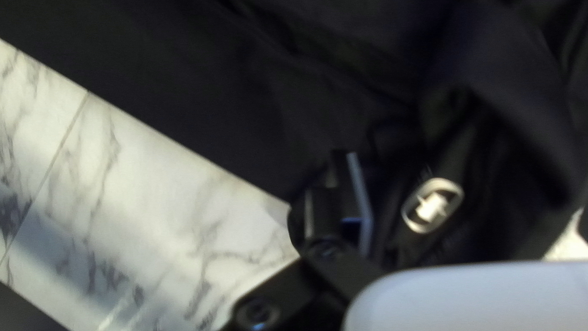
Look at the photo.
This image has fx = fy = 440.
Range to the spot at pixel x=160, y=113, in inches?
12.6 inches
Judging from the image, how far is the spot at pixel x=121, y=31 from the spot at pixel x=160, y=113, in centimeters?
6.1 centimeters
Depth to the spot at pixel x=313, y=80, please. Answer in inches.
11.1 inches
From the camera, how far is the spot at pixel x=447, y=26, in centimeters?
24.3 centimeters
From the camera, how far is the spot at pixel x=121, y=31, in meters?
0.296 meters
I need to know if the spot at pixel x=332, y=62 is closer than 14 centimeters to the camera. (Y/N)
N
